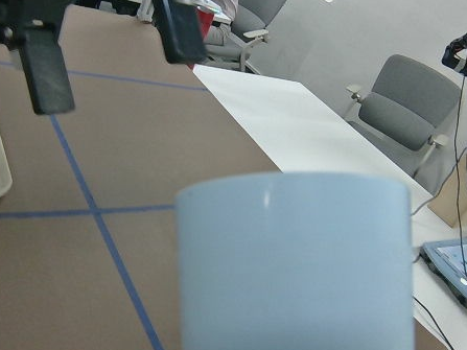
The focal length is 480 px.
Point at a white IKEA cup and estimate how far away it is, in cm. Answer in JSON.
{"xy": [297, 258], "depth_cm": 10.8}
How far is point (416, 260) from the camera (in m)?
1.074
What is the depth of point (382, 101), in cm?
271.8
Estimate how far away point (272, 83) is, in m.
1.740
